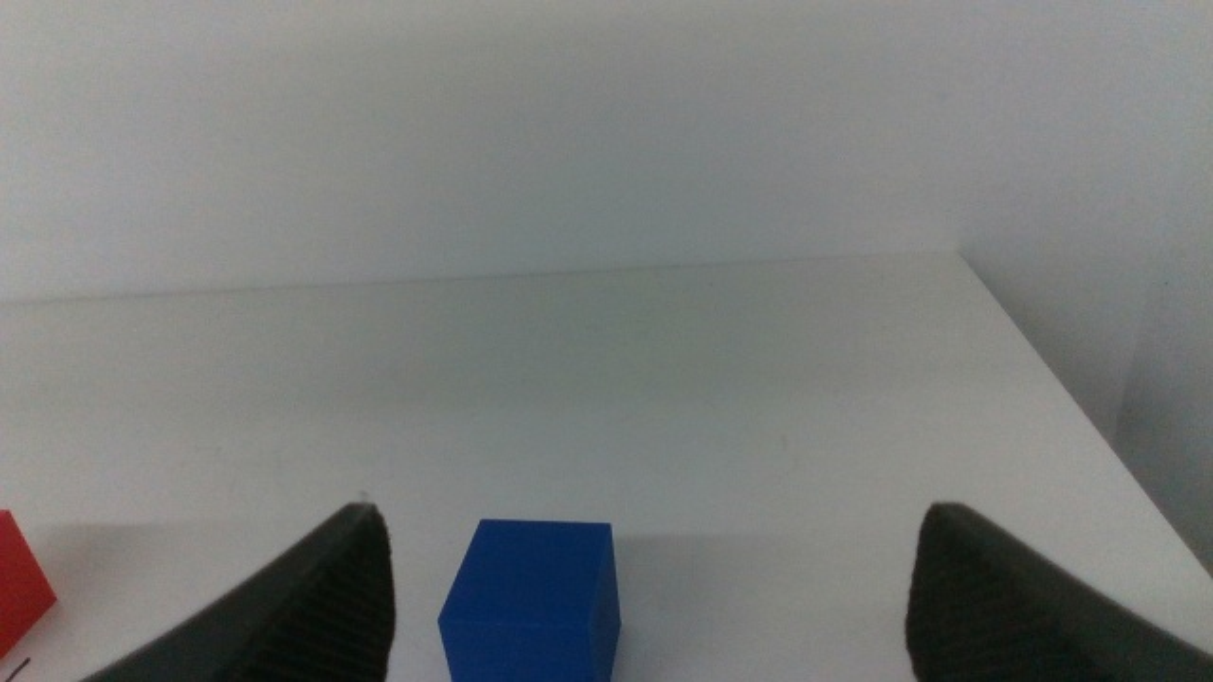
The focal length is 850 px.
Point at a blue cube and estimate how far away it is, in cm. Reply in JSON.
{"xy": [527, 622], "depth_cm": 27.4}
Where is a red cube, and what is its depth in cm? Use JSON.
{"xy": [27, 597], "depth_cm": 35.3}
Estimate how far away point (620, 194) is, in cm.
60.7
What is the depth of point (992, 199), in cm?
59.7
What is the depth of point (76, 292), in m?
0.665
